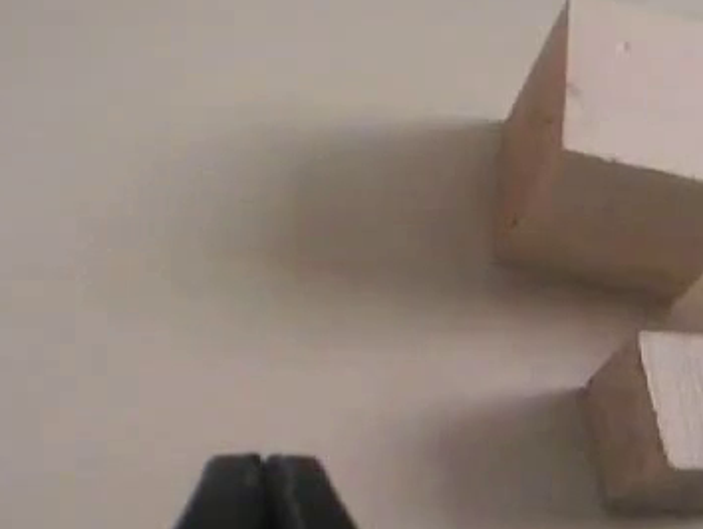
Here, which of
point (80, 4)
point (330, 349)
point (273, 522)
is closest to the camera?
point (273, 522)

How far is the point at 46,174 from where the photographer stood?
0.42m

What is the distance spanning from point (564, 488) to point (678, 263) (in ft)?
0.34

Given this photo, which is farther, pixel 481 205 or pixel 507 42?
pixel 507 42

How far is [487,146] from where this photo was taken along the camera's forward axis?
471mm

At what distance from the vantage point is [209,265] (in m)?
0.41

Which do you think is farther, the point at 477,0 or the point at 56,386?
the point at 477,0

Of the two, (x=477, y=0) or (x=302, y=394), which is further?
(x=477, y=0)

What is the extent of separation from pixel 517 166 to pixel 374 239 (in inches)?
2.72

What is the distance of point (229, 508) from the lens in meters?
0.10

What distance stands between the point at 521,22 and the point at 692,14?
0.10 meters

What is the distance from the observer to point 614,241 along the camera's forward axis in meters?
0.41

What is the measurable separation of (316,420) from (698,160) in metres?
0.17

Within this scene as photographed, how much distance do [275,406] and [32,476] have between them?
3.76 inches

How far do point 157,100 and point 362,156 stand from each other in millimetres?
99

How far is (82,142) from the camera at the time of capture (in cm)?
43.0

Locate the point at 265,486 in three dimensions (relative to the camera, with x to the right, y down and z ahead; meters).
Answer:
(-0.009, 0.024, 0.105)

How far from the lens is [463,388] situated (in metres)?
0.41

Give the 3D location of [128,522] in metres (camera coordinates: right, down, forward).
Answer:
(-0.081, 0.094, 0.351)

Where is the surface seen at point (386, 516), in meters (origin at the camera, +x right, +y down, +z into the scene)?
(0.013, 0.095, 0.372)

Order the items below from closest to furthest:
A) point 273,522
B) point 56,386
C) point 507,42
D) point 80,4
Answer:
point 273,522 → point 56,386 → point 80,4 → point 507,42

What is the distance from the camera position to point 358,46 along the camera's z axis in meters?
0.49

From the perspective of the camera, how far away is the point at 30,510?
34.6cm
